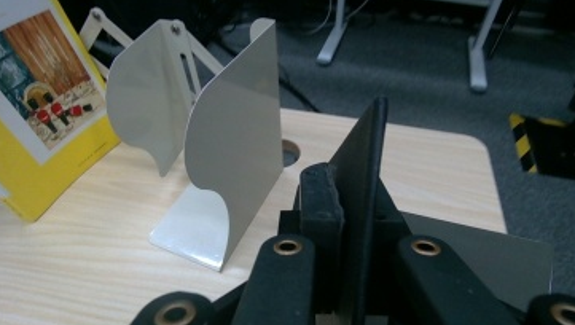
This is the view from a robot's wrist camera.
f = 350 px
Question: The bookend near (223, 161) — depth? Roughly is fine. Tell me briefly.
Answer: 252 millimeters or so.

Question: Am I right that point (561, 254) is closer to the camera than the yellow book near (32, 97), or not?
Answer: no

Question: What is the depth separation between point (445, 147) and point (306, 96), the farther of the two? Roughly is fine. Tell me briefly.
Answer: Something like 1116 millimeters.

